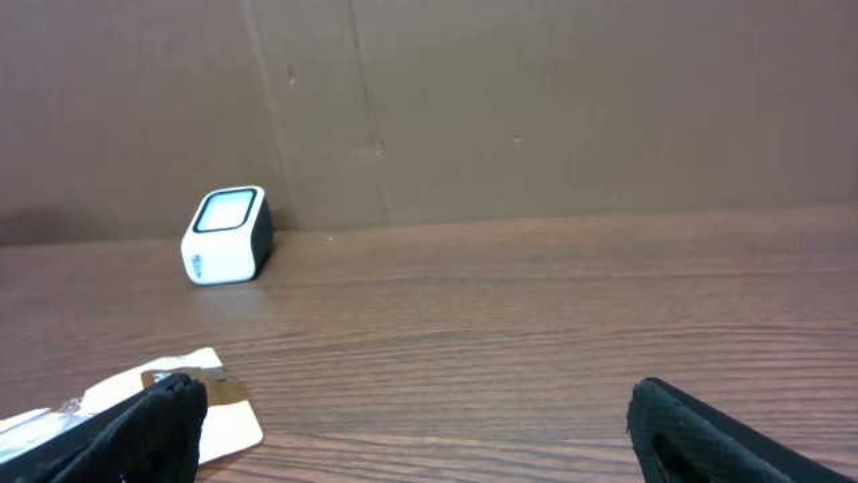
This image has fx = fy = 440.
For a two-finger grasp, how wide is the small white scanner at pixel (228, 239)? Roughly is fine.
0.12m.
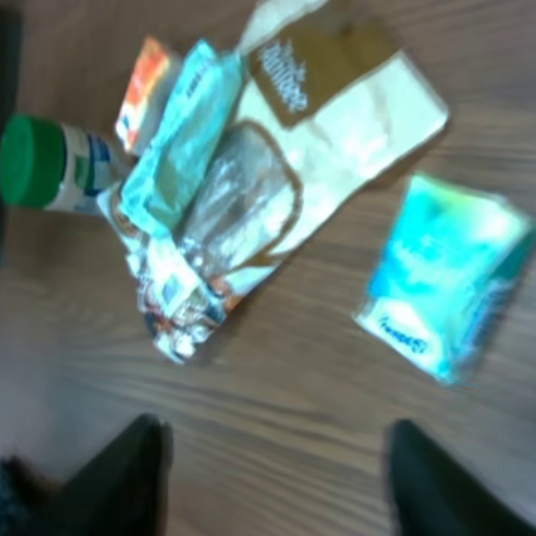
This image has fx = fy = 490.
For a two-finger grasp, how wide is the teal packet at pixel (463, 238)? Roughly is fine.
0.05m.
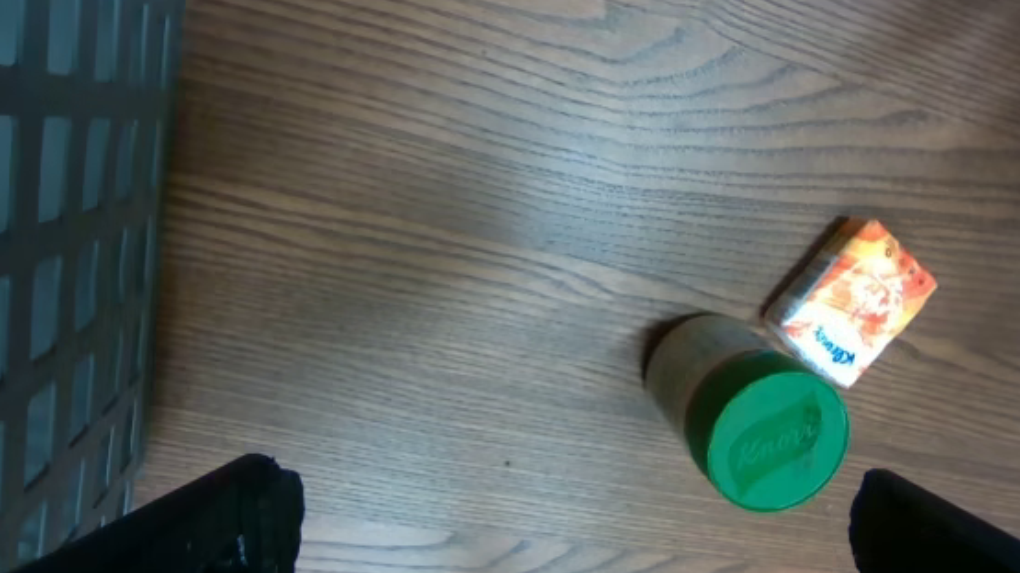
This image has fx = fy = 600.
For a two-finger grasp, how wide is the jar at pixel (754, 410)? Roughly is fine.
0.06m.
